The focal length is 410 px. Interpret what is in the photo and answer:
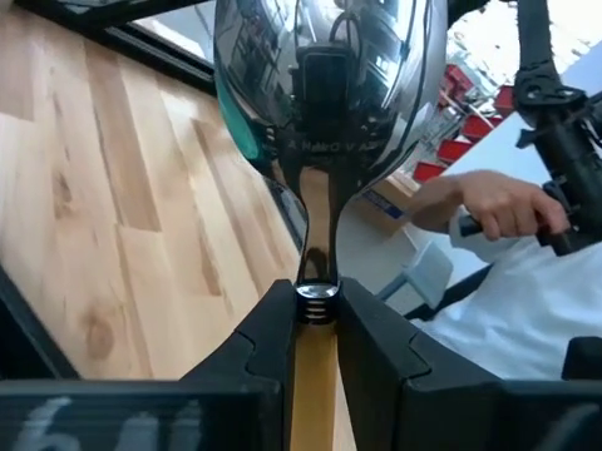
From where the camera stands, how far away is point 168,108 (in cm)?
51.3

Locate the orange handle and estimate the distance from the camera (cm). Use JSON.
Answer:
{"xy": [315, 328], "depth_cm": 9.2}

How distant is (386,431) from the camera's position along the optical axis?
0.07 metres

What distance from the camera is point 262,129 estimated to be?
9.5 centimetres

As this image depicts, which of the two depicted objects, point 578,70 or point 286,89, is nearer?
point 286,89

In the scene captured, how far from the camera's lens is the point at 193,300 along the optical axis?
1.073 ft

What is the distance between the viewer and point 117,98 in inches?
17.64

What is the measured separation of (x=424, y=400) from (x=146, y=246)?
310mm

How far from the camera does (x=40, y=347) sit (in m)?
0.21

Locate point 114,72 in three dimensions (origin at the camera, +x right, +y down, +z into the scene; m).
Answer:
(-0.227, -0.187, 0.482)

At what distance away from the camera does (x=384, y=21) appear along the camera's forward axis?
89 millimetres

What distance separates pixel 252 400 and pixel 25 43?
0.50 meters

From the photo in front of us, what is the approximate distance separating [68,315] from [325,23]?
242mm

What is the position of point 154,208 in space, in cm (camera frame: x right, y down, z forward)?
(-13.5, -1.6, 36.8)

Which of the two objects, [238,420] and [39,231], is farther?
[39,231]

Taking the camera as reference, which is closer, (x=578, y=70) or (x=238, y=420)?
(x=238, y=420)

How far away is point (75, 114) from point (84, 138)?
1.37 inches

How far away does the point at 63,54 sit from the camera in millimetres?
431
